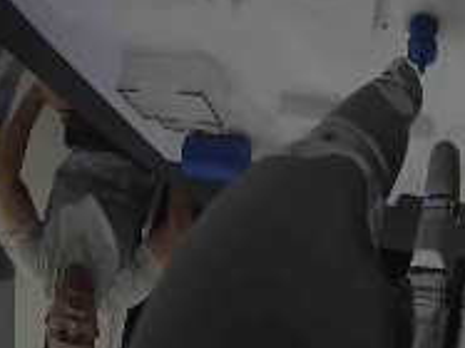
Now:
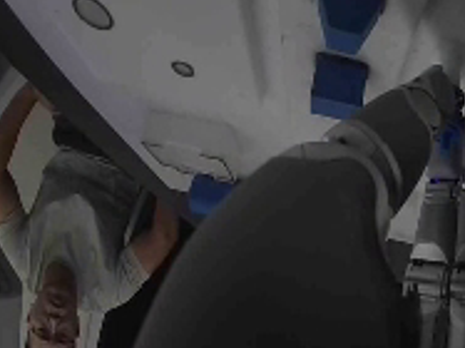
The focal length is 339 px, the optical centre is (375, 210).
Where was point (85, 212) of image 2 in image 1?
[99, 212]
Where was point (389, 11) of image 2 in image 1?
out of view
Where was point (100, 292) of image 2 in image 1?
[117, 291]
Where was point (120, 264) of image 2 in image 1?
[135, 260]
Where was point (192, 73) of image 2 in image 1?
out of view
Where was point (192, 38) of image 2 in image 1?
out of view
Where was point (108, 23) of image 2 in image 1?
out of view
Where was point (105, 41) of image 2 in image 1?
out of view
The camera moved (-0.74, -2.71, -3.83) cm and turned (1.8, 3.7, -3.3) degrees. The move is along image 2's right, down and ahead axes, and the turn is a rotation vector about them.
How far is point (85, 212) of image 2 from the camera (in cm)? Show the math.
In image 1: (99, 212)
Lens distortion: too large to triangulate
Estimated depth ≈ 87.2 cm
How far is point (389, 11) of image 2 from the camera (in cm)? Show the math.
In image 1: out of view, so can't triangulate
Estimated depth ≈ 10.5 cm
